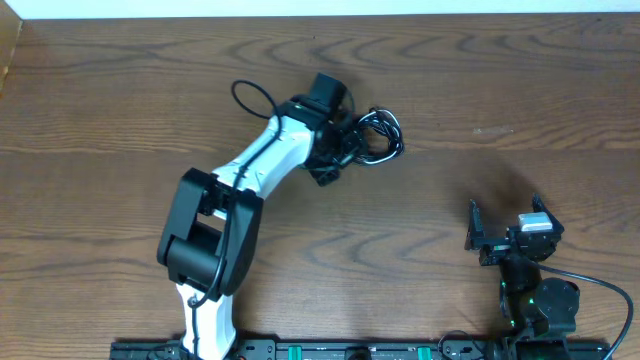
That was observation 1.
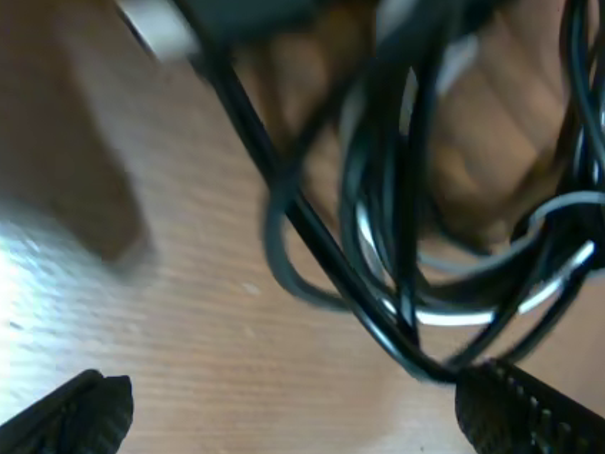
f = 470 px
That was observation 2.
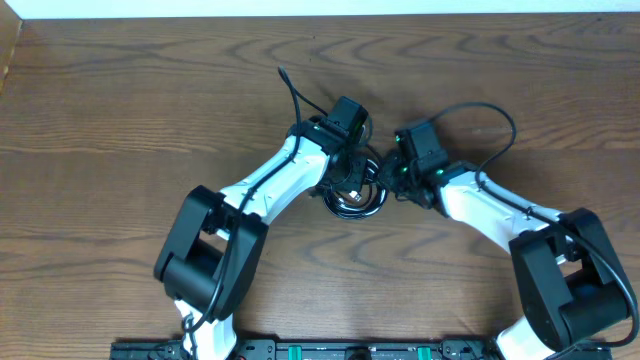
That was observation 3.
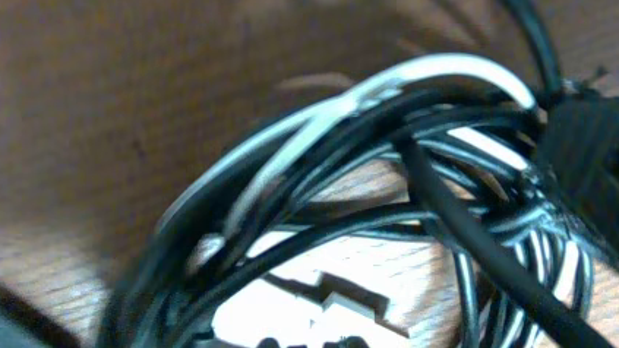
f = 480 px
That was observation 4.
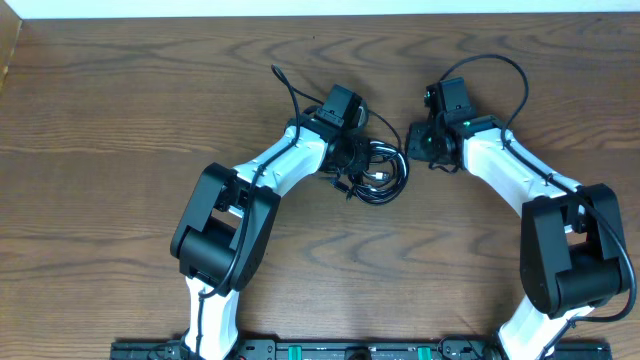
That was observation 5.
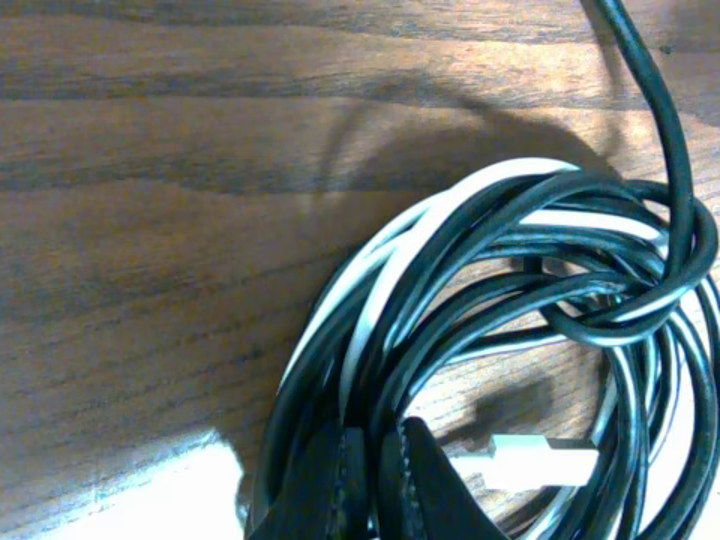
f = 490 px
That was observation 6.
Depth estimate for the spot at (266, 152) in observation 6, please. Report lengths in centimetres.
Approx. 9.0cm.
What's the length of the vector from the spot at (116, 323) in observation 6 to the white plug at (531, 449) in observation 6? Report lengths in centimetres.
Approx. 9.9cm.
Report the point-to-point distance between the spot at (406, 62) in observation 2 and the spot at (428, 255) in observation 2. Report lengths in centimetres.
Approx. 7.5cm.
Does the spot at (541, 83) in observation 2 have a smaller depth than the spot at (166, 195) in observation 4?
No.
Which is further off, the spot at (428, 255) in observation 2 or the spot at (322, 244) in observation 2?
The spot at (428, 255) in observation 2.
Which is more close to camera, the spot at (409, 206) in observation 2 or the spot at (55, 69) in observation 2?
The spot at (55, 69) in observation 2.
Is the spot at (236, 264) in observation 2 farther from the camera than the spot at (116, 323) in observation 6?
Yes.
